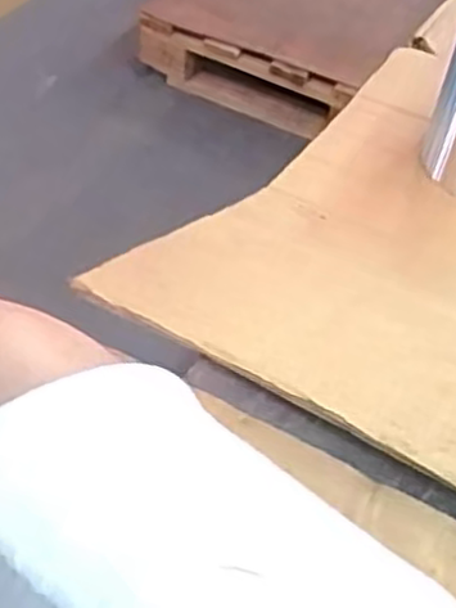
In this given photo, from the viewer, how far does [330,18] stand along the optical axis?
1.867m

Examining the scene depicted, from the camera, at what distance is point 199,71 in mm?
1897

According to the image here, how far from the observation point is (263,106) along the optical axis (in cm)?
186.0

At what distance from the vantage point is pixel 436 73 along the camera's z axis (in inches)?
24.53

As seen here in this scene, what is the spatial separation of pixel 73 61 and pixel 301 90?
0.633m

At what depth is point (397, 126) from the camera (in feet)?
1.908

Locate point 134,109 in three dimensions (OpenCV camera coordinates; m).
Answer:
(-0.224, -0.463, 2.023)

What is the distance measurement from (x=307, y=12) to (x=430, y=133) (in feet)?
4.826

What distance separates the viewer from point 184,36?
1.825 m

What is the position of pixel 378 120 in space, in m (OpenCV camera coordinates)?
(0.102, -0.125, 0.585)

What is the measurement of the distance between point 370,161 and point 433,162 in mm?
39

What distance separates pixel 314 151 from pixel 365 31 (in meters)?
1.402

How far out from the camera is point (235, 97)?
188.4 centimetres

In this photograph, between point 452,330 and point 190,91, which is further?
point 190,91

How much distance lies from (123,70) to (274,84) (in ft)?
1.346

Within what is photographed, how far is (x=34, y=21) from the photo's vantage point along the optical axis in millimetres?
2128

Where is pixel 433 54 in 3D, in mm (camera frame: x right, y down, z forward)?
(151, -184, 636)

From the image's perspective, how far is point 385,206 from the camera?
514mm

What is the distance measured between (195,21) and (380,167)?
53.65 inches
